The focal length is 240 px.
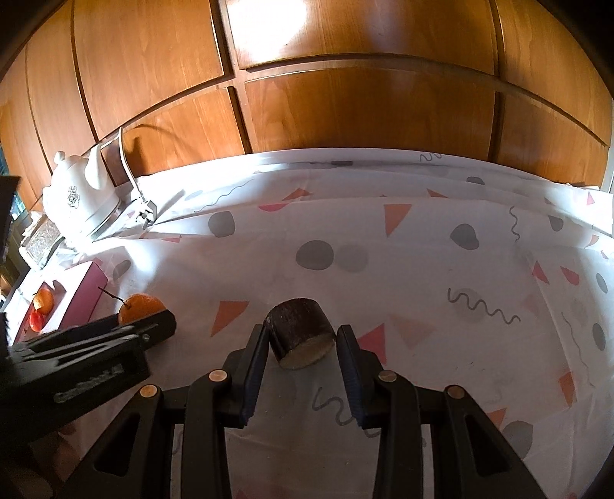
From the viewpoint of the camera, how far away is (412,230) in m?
0.19

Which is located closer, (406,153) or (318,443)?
(318,443)

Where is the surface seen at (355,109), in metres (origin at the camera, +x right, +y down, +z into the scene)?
(0.073, -0.214, 0.262)

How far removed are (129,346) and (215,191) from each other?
27.2 centimetres

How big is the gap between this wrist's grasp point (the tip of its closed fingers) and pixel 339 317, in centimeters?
3.2

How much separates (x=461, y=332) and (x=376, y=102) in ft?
0.95

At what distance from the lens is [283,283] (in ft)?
0.58

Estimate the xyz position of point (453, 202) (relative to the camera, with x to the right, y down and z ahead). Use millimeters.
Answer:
(138, -60, 179)

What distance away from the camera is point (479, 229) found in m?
0.17

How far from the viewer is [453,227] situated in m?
0.18

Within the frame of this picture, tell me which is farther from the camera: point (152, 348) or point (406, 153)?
point (406, 153)

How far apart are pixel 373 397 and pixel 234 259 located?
162mm

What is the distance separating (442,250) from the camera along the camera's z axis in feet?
0.57

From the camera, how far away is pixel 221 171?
326mm

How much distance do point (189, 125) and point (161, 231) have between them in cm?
20.4

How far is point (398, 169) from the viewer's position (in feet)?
0.89

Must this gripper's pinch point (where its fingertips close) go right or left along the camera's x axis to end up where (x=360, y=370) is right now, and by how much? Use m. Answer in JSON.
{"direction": "right", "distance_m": 0.021}

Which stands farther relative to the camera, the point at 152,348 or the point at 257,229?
the point at 257,229

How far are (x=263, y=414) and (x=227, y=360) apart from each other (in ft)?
0.16

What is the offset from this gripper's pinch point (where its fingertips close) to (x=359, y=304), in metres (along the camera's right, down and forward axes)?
(0.038, -0.012, 0.026)

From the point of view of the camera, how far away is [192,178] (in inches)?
13.17

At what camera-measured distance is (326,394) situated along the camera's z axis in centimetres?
11.7

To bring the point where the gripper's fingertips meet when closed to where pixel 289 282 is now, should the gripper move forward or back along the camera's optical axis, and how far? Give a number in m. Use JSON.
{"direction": "forward", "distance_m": 0.047}

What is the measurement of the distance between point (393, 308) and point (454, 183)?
0.20m

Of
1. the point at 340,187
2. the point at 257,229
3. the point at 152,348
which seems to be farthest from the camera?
the point at 340,187

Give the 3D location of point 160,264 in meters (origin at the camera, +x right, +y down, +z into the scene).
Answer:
(-0.140, -0.004, 0.204)

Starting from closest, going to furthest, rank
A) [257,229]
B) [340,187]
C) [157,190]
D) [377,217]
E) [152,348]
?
[152,348] → [377,217] → [257,229] → [340,187] → [157,190]
